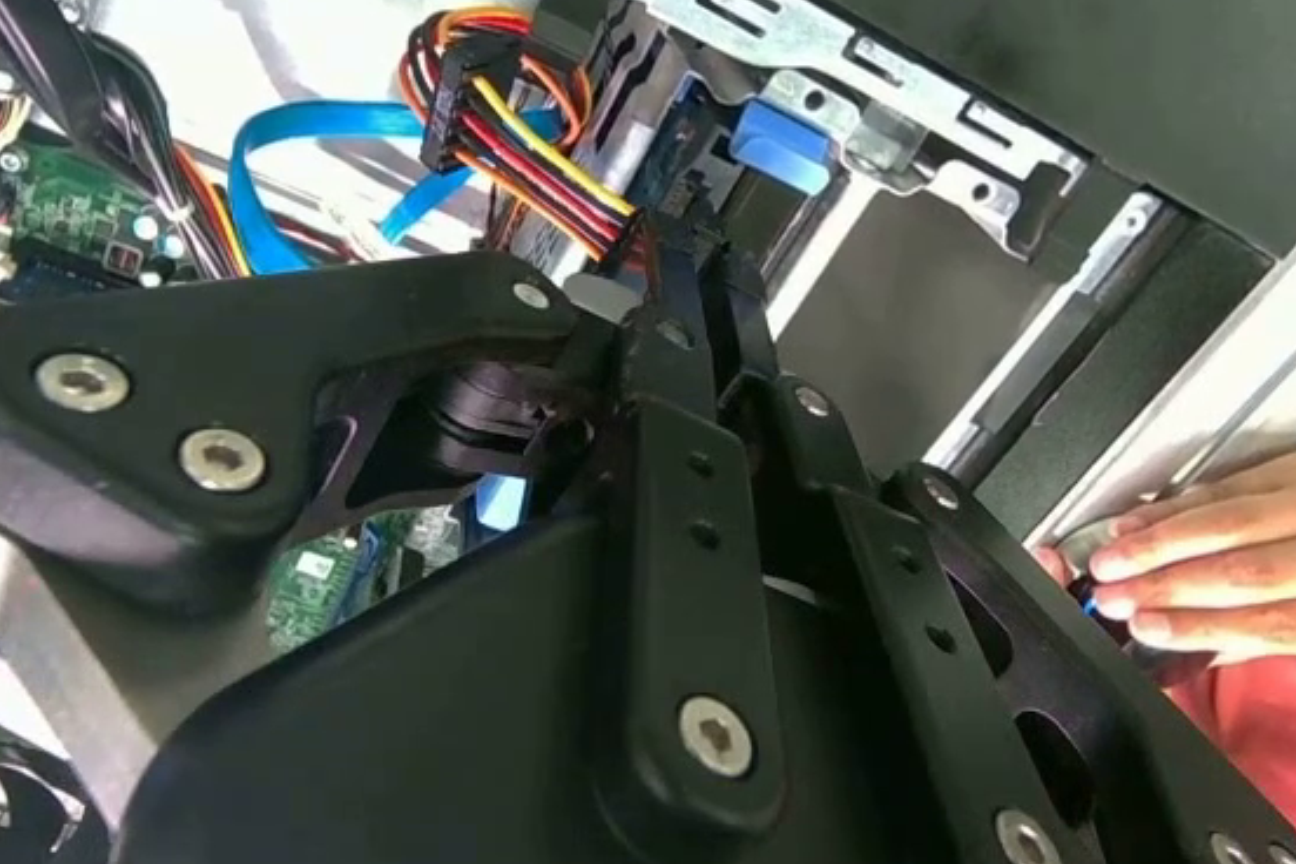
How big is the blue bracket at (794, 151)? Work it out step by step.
Actual size ≈ 1.8 cm
Edges: (733, 124), (832, 169)
Size in pixels = √((832 − 733)² + (169 − 124)²) = 109 px
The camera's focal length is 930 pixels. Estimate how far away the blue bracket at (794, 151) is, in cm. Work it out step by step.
Depth = focal length × actual size ÷ size in pixels = 930 × 1.8 ÷ 109 = 15.4 cm
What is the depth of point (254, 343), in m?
0.08
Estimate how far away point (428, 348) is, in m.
0.10
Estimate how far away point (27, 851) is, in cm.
33.0
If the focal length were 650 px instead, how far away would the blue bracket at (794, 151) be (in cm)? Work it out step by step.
Depth = focal length × actual size ÷ size in pixels = 650 × 1.8 ÷ 109 = 10.7 cm
